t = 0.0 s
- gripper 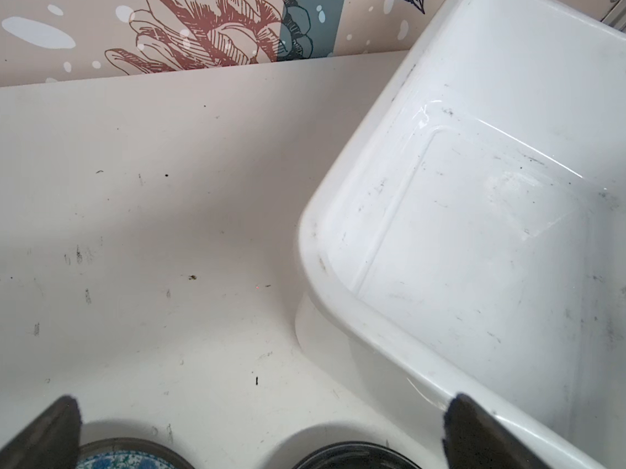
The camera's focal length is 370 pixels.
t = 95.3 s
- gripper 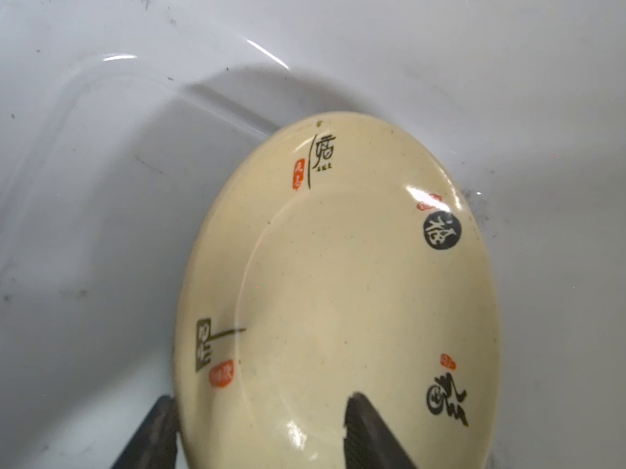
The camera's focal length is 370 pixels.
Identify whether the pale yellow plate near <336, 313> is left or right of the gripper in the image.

right

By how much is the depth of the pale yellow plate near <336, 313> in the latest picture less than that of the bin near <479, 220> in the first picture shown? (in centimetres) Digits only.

25.4

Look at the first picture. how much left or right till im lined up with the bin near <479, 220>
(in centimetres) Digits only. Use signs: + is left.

-23.8

